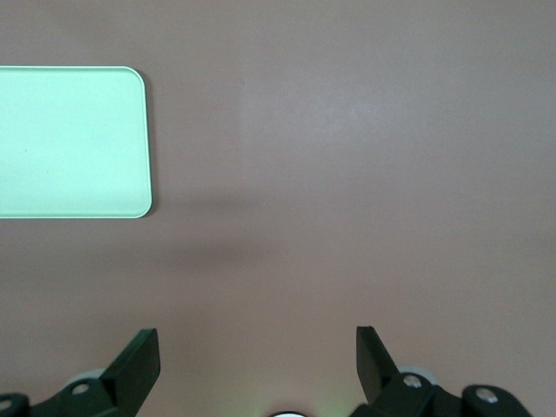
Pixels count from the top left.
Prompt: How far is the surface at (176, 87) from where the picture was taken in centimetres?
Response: 59 cm.

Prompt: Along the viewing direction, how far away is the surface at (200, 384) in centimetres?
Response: 69 cm.

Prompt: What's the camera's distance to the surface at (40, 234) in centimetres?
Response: 63 cm.

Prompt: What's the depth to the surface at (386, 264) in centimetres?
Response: 64 cm.

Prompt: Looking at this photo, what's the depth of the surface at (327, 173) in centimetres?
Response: 61 cm.

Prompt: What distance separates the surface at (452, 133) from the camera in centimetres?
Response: 60 cm.

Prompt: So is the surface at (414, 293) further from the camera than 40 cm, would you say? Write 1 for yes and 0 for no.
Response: 1

